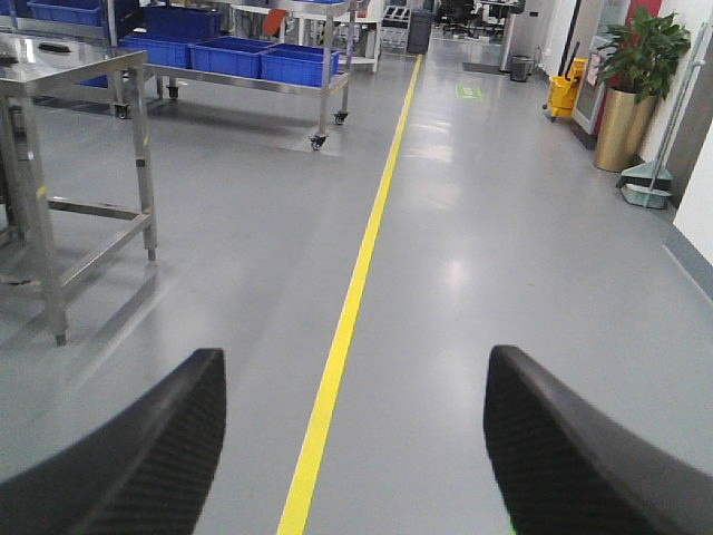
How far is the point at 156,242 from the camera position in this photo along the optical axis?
87.54 inches

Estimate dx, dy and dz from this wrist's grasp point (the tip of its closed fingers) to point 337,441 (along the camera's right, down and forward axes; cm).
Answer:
(-5.0, 46.2, 129.0)

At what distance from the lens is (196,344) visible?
171.4 centimetres

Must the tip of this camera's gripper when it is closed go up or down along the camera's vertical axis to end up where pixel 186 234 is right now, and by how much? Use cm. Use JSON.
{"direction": "up", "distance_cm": 9.6}

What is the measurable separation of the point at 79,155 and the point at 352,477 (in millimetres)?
2626

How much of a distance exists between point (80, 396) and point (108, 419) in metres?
0.129

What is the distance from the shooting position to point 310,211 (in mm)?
2739

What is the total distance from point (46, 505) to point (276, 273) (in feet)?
6.906

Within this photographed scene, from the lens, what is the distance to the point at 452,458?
1.454 metres

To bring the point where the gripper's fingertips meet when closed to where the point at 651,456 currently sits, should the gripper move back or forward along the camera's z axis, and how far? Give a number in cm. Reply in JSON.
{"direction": "back", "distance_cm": 3.9}

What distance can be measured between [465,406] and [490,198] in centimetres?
182.5

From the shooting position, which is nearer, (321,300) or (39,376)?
(39,376)

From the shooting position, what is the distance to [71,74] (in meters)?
1.504

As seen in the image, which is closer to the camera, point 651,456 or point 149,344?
point 651,456

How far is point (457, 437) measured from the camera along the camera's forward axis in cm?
152.4

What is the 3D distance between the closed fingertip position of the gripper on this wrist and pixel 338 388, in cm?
151.9

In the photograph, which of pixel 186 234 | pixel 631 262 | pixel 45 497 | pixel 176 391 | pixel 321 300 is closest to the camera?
pixel 45 497

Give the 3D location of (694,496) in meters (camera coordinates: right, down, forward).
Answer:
(0.042, 0.031, 0.070)

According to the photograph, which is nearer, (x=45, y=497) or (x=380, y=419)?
(x=45, y=497)

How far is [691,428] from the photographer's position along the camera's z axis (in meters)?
1.661

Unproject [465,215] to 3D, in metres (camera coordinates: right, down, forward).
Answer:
(0.580, -0.181, 2.940)

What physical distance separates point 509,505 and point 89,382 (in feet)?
5.555

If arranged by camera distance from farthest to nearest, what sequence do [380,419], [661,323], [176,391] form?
[661,323] > [380,419] > [176,391]

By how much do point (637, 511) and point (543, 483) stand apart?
0.031 m

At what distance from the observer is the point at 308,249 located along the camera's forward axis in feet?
7.759

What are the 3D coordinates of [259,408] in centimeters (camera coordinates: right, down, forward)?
(-26.4, 43.1, 149.6)

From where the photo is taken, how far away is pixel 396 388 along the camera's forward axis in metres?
1.661
